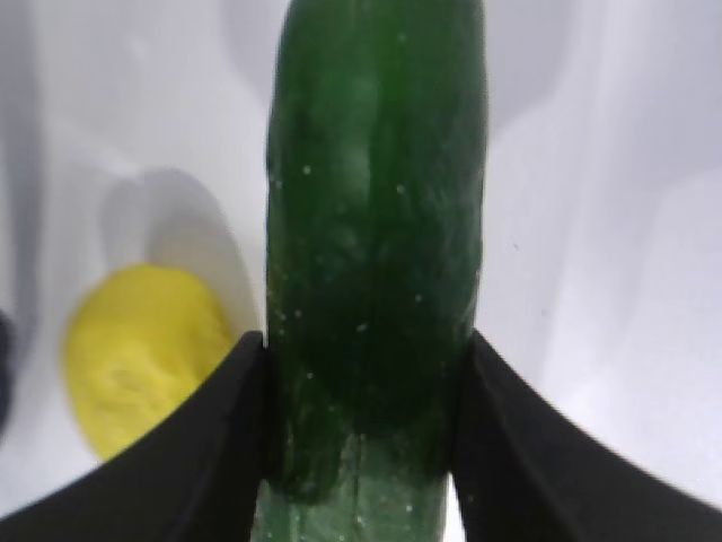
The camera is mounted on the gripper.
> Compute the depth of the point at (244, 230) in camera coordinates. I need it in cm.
about 17.4 centimetres
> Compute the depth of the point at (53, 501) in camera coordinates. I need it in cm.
about 6.3 centimetres
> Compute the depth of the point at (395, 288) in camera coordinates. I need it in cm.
about 9.0 centimetres
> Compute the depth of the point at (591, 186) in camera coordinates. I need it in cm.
about 15.7 centimetres
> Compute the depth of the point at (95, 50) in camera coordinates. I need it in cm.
about 16.0 centimetres
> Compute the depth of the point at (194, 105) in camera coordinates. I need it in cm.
about 16.2 centimetres
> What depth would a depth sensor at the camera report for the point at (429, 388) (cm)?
about 9.8 centimetres
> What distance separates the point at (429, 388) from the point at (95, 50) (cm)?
about 13.6 centimetres
